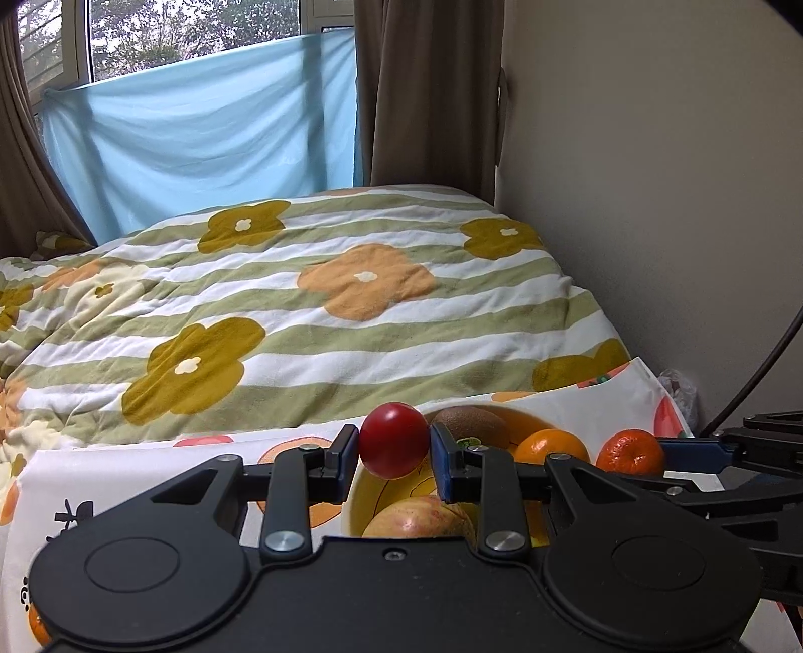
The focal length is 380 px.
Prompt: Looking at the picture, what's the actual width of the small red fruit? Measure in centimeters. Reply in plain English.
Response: Around 3.1 cm across.

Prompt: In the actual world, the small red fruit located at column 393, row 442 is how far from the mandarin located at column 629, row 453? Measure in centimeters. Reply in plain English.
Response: Around 11.6 cm, point to point.

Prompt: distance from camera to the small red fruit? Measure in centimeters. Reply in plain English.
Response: It's roughly 14.3 cm from the lens.

